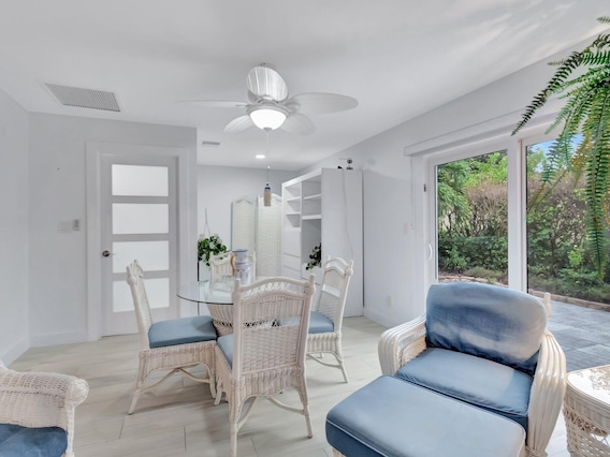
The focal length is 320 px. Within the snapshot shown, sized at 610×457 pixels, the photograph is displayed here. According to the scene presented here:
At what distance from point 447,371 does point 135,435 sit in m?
1.74

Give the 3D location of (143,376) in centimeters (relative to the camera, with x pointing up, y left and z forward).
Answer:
(-93, 102, 201)

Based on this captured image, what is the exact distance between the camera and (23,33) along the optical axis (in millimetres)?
1836

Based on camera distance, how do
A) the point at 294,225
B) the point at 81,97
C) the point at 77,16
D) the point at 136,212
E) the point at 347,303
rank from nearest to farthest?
the point at 77,16
the point at 81,97
the point at 136,212
the point at 347,303
the point at 294,225

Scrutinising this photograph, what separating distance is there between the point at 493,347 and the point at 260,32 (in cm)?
215

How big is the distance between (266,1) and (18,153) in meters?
2.80

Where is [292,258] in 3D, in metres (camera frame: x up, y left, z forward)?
(-0.46, 0.20, 5.03)

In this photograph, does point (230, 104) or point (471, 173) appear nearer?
point (230, 104)

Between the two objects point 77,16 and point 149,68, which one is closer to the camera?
point 77,16

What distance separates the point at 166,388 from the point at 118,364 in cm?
72

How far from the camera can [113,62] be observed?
217 cm

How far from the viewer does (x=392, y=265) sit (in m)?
3.75

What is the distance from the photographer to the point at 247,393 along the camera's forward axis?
1.70m

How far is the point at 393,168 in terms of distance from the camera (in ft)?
12.2

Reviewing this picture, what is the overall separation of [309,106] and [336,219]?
2245mm

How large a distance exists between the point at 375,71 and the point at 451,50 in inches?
19.5

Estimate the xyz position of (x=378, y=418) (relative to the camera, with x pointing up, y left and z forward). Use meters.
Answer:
(-0.73, -0.28, 1.24)

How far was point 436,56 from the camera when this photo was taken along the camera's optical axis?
2.13 meters

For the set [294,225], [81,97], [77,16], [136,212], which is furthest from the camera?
[294,225]

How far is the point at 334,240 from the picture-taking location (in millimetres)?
4178

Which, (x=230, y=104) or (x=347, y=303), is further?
(x=347, y=303)

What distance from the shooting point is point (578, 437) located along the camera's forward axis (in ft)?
4.57

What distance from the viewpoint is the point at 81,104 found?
9.50 ft
